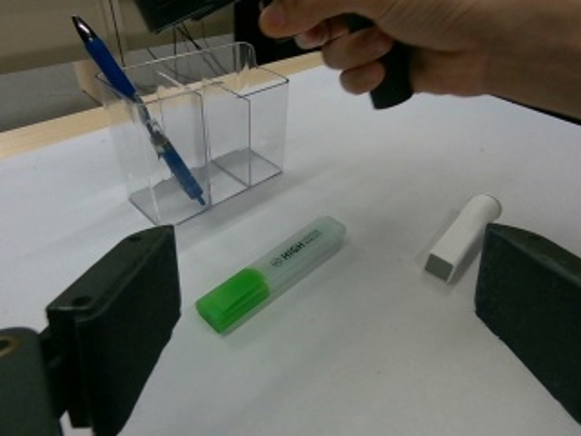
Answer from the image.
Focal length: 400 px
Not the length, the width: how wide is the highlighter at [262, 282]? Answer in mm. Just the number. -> 26
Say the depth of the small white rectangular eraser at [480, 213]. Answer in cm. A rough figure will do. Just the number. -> 30
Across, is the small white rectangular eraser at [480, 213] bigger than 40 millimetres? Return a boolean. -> false
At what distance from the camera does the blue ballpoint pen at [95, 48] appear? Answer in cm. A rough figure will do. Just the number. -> 25
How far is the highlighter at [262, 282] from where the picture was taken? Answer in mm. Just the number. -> 246
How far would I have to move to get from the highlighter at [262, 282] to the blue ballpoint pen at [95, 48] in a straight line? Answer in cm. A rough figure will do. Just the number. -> 18
